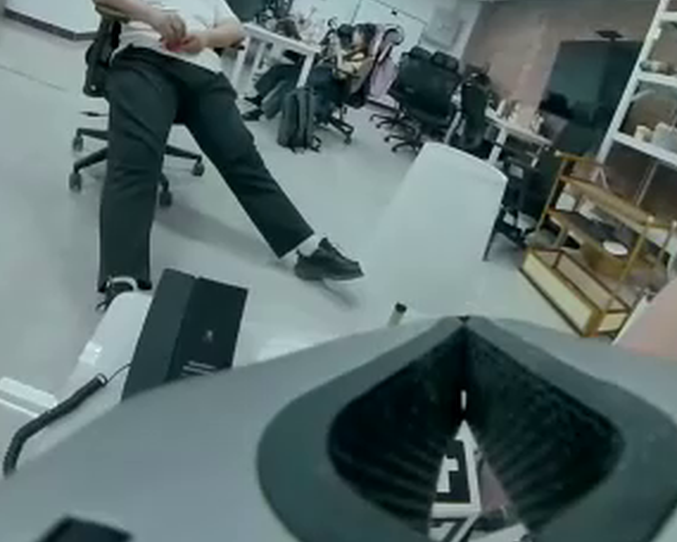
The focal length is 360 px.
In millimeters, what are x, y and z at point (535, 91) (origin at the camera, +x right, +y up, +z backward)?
(2198, 1989, -3299)

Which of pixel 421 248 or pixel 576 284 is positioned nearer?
pixel 421 248

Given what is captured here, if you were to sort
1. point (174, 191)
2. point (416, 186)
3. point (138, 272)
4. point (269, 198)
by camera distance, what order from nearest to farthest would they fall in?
point (416, 186), point (138, 272), point (269, 198), point (174, 191)

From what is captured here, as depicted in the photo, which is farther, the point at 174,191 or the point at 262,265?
the point at 174,191

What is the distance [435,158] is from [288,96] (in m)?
2.440

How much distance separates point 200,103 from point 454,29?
4940 mm

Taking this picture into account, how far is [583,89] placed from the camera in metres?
2.114

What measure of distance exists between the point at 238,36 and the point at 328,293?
1.201 metres

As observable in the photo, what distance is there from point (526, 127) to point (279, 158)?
2.536 metres

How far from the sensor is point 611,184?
7.273ft

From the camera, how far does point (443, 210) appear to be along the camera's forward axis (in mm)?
394

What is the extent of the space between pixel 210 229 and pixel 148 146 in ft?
1.634

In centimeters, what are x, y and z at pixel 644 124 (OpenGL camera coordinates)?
(225.3, 96.8, -186.4)

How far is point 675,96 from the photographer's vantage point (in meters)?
1.367

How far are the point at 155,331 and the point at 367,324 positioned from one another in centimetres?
98.9

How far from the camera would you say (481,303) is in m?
1.726

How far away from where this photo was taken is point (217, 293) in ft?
1.765

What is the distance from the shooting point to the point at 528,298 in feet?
6.047

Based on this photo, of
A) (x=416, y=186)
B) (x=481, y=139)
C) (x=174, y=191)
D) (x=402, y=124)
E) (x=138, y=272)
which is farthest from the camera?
(x=402, y=124)

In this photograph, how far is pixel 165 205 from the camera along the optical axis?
5.283ft

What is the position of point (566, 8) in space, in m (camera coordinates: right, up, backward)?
(2.485, 2.923, -2.744)

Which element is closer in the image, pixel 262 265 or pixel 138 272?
pixel 138 272

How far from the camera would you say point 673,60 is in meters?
1.518
